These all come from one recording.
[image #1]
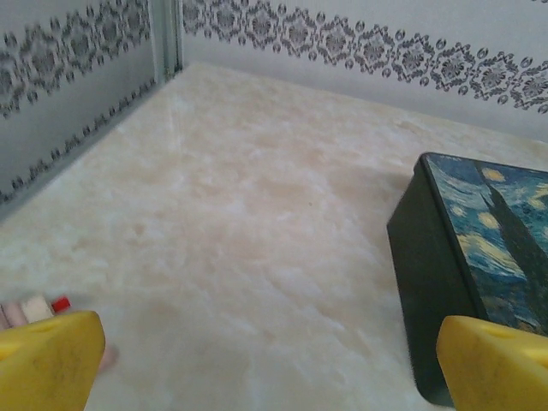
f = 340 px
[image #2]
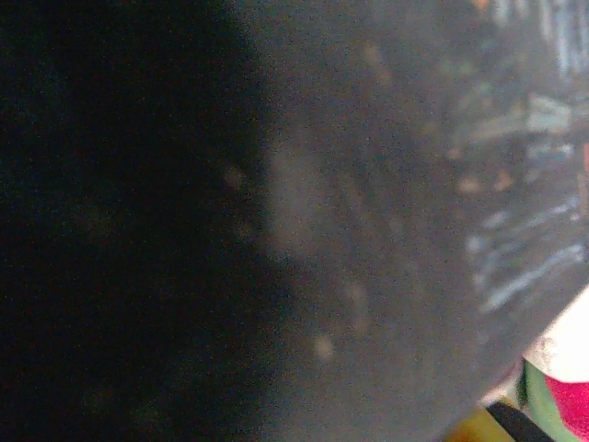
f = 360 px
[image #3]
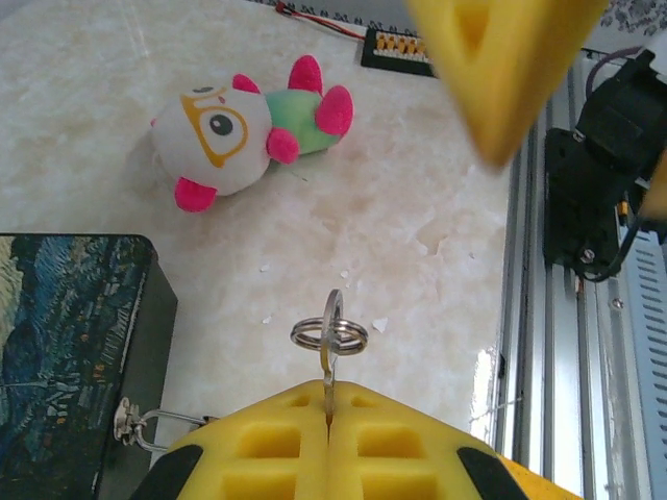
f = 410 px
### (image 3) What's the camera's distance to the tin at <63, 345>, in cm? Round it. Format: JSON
{"value_cm": 24}

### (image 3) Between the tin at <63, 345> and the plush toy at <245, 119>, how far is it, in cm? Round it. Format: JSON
{"value_cm": 24}

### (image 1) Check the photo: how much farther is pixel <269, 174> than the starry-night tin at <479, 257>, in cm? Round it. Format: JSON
{"value_cm": 17}

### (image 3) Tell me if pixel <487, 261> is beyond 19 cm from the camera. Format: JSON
{"value": true}

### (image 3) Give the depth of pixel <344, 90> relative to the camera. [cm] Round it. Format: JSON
{"value_cm": 39}

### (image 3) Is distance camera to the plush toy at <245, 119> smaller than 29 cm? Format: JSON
{"value": false}

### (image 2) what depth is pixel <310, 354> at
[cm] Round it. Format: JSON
{"value_cm": 7}

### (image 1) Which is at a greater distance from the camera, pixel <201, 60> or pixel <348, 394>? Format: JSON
{"value": "pixel <201, 60>"}

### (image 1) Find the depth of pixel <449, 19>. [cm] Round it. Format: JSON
{"value_cm": 46}

